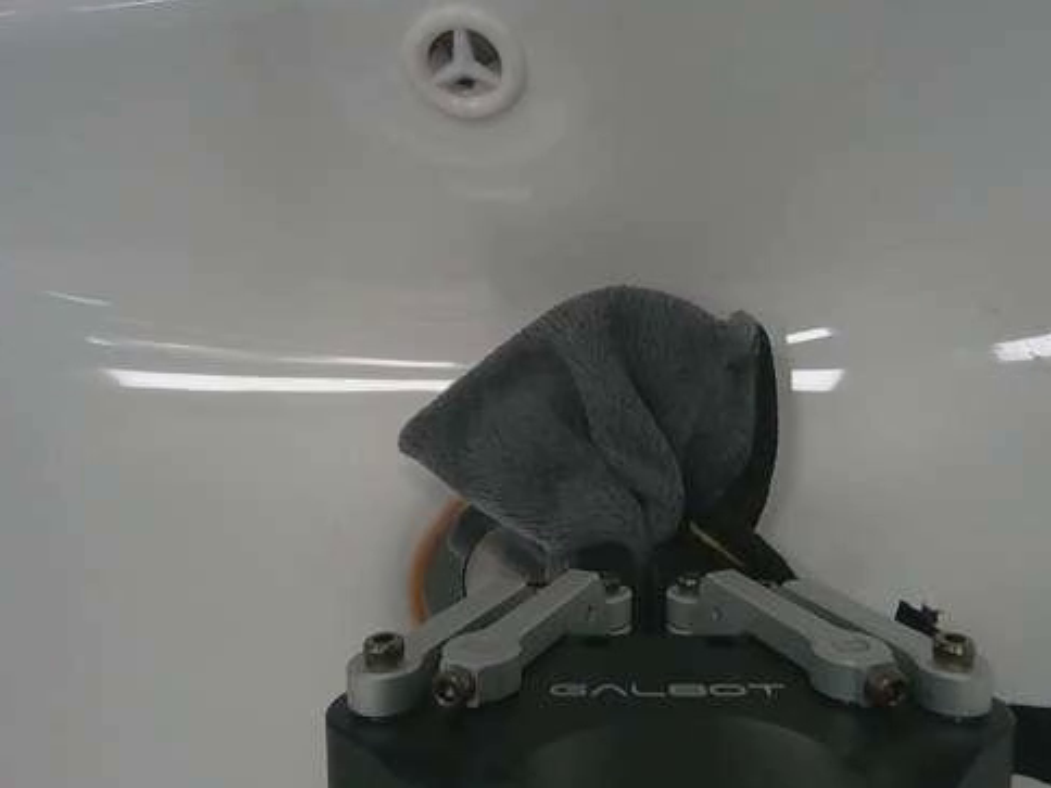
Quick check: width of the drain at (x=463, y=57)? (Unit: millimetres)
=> Roughly 26 mm.
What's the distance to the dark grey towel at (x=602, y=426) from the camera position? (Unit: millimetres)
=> It's about 181 mm away.
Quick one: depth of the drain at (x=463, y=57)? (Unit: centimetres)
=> Looks like 18.8 cm.
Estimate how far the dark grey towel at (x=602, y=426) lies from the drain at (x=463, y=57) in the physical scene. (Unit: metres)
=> Best guess: 0.088 m.
